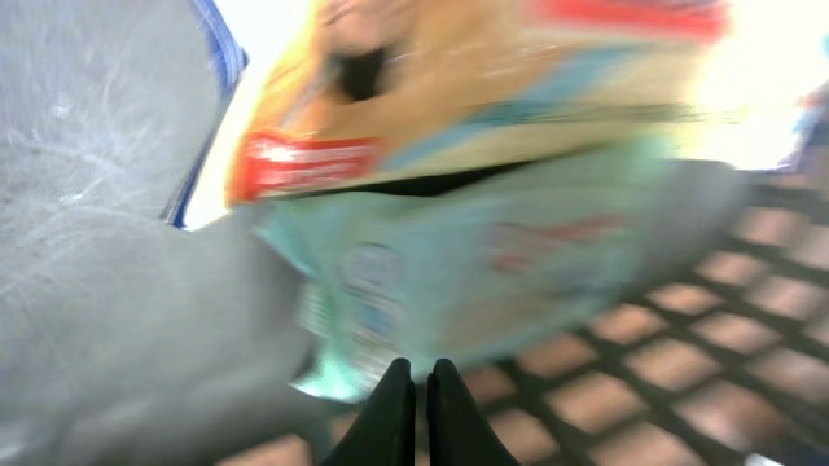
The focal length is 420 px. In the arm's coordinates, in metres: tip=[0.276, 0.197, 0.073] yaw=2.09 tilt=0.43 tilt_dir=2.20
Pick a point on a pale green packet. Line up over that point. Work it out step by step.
Pale green packet: at (424, 302)
Spot straight below the gripper: (368, 309)
Gap right in the picture ≈ 0.016 m
Gap up in the picture ≈ 0.000 m
Picture right, in the arm's axes = (cos(yaw), sin(yaw)) = (cos(2.09), sin(2.09)) = (-0.496, 0.868)
Picture up, in the arm's axes = (-sin(yaw), cos(yaw)) = (-0.868, -0.496)
Move = gap right × picture right + gap up × picture up = 0.016 × (-0.496, 0.868) + 0.000 × (-0.868, -0.496) = (-0.008, 0.014) m
New position = tip + move = (0.276, 0.197) + (-0.008, 0.014) = (0.268, 0.211) m
Distance to move = √((-0.008)² + 0.014²) = 0.016 m
Lined up already (within 0.02 m)? 0.016 < 0.02, so yes
